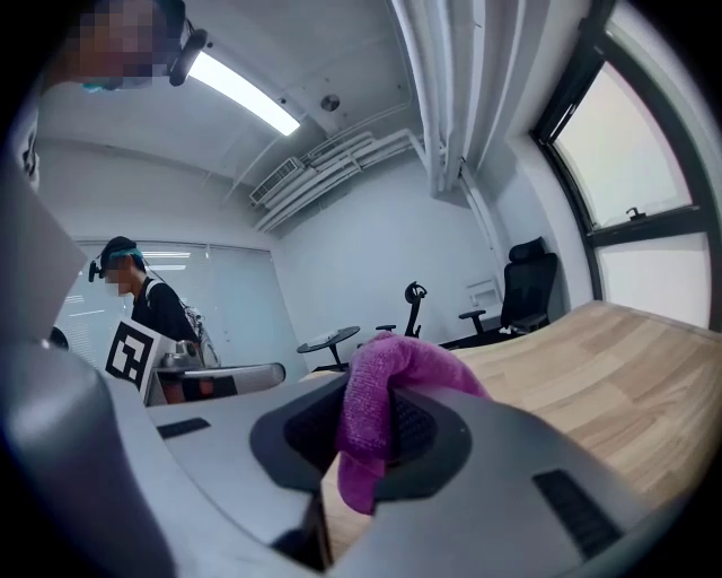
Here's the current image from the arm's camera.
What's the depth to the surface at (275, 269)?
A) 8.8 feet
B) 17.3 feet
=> A)
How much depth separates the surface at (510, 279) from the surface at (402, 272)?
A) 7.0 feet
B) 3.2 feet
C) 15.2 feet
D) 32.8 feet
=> B)
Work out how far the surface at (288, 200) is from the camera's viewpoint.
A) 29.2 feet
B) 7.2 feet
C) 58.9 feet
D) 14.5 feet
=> B)
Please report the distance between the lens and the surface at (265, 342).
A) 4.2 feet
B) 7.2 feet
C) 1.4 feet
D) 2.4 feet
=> B)
